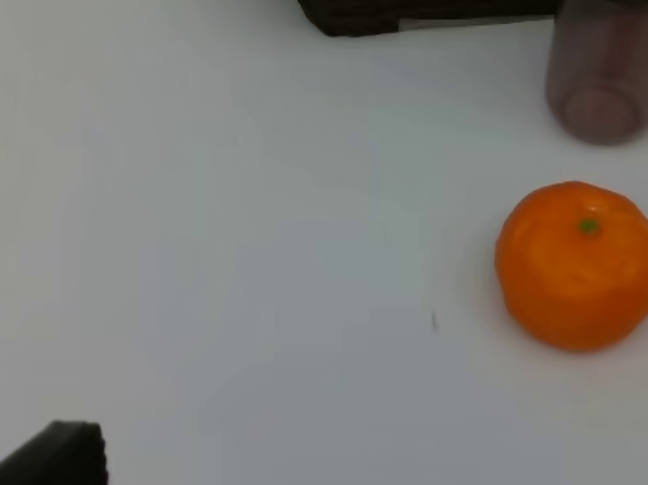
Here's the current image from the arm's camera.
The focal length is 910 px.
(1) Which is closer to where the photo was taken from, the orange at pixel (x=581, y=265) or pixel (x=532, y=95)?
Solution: The orange at pixel (x=581, y=265).
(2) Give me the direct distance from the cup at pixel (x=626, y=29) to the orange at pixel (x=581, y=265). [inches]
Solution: Approximately 4.6 in.
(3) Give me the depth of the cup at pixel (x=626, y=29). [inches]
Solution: Approximately 16.5 in.
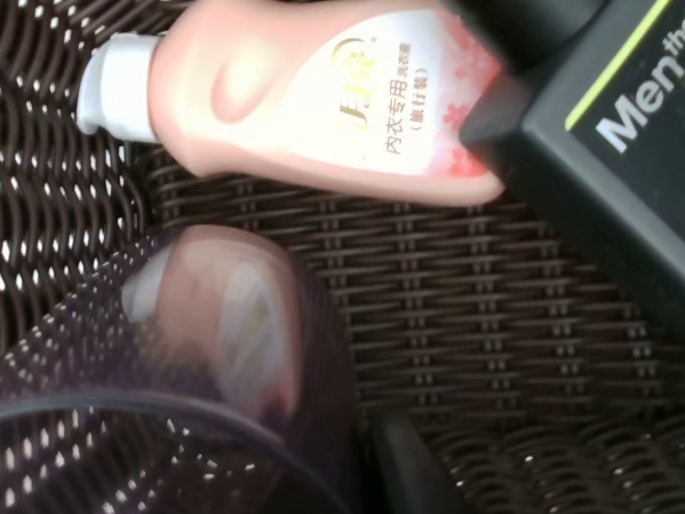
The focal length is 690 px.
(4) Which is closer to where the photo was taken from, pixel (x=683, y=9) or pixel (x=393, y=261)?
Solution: Pixel (x=683, y=9).
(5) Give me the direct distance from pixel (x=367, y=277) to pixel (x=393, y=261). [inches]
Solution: Approximately 0.4 in.
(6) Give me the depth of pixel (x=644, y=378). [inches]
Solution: Approximately 9.7 in.
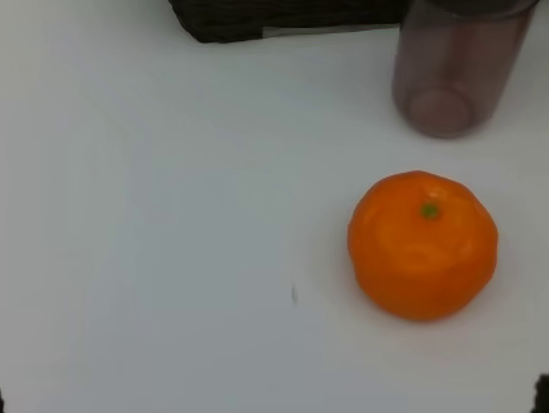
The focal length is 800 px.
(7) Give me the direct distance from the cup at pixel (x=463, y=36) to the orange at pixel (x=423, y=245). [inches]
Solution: Approximately 4.6 in.
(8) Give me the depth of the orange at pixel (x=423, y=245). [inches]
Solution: Approximately 15.6 in.
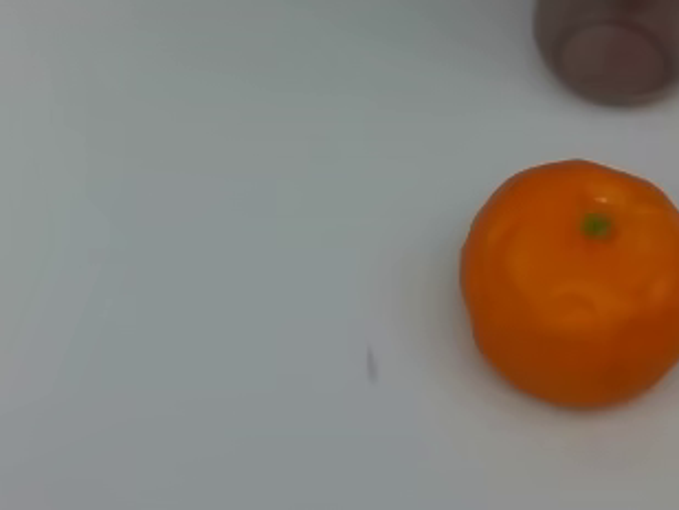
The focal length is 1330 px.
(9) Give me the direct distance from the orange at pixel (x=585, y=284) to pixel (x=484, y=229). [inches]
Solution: Approximately 1.5 in.
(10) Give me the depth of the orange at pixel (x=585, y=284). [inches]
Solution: Approximately 15.6 in.
